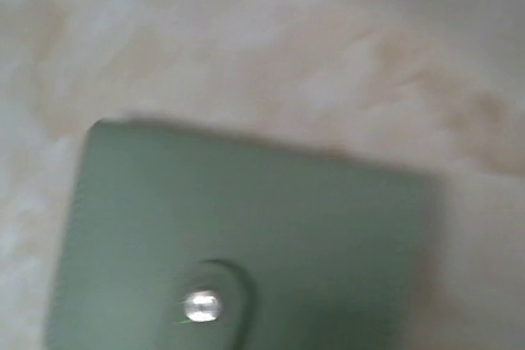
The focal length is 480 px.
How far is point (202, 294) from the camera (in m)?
0.139
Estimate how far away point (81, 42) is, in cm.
17.6
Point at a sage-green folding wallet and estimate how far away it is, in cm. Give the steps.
Location: (252, 262)
Edge pixels: (64, 249), (402, 317)
Size in pixels = sqrt((402 - 64)**2 + (317 - 249)**2) = 345 px
Actual size ~ 10.7 cm
Distance from the camera = focal length * actual size / size in pixels = 480 * 10.7 / 345 = 14.9 cm
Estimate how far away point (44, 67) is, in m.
0.177
